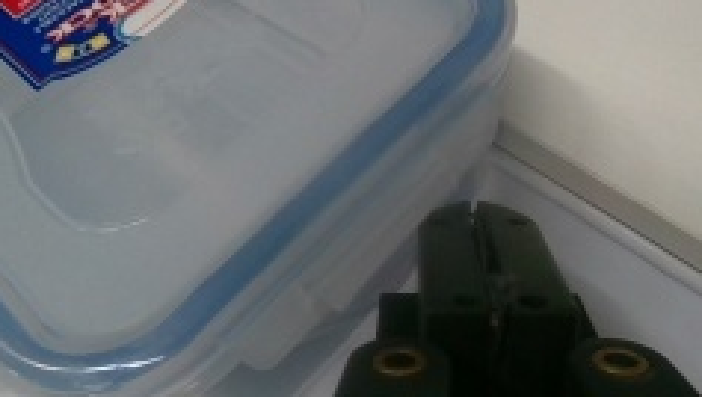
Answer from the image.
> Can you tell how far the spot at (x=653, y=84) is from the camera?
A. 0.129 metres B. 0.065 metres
A
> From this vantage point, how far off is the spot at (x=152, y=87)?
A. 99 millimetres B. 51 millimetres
A
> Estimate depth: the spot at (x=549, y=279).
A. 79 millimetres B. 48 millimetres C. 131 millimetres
A
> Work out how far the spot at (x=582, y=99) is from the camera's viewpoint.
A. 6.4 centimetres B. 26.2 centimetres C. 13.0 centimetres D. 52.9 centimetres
C
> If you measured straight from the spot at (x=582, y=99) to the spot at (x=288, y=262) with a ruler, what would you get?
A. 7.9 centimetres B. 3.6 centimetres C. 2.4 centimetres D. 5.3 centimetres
A
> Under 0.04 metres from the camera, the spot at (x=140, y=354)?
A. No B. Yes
A
